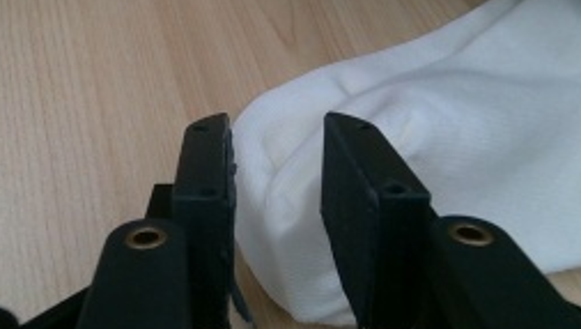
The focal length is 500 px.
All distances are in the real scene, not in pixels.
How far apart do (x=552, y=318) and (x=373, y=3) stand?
0.152m

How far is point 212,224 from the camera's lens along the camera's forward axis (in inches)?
2.75

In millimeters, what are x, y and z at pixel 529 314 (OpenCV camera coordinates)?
(25, 16, 57)

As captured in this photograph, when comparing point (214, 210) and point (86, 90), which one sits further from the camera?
point (86, 90)

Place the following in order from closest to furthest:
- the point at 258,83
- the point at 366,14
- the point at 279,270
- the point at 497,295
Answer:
the point at 497,295
the point at 279,270
the point at 258,83
the point at 366,14

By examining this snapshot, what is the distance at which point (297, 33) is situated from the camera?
6.86 inches

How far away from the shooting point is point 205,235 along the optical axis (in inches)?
2.75

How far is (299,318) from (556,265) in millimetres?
67

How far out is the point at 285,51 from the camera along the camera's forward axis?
170 millimetres

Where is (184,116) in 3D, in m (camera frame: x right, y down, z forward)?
(-0.033, -0.015, 0.151)

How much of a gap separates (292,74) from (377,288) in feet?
0.342

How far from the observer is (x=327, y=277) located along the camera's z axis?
0.106m

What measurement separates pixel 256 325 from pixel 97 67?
91 millimetres

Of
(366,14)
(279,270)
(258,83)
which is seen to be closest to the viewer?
(279,270)

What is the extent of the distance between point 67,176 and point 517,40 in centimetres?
14.3

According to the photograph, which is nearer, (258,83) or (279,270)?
(279,270)

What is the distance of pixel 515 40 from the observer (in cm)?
16.2

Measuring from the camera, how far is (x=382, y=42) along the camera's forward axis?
18.0 cm

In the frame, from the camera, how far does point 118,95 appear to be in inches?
5.86

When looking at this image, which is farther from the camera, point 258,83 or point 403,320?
point 258,83

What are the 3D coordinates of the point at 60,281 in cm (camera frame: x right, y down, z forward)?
(-5.8, 3.0, 12.4)

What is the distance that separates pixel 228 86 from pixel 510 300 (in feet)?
0.381

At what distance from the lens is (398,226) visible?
0.072m
